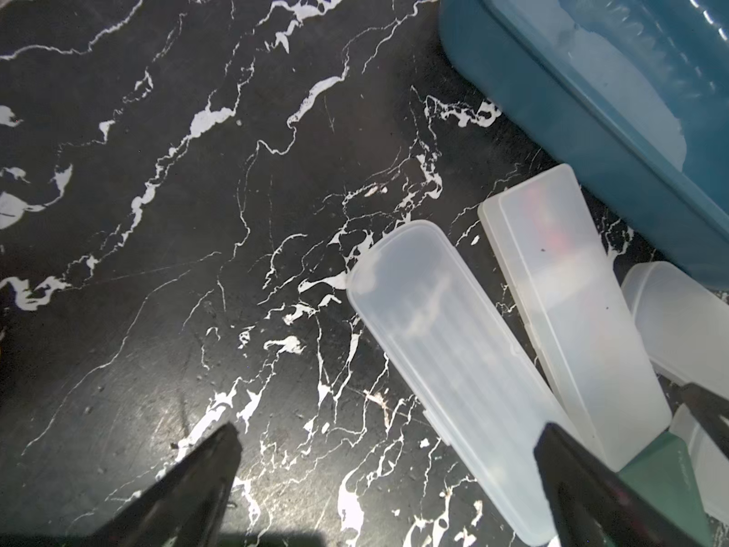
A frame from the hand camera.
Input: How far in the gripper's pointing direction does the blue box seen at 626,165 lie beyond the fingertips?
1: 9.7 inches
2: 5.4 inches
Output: 2
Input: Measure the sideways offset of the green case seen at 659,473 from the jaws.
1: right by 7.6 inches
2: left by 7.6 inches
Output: 1
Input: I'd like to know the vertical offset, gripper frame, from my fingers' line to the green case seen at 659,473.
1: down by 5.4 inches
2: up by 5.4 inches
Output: 1
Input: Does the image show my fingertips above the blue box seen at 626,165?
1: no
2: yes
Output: 1
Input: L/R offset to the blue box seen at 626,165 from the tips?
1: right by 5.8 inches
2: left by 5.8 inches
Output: 1
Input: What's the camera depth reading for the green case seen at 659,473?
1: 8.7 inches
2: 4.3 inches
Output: 1
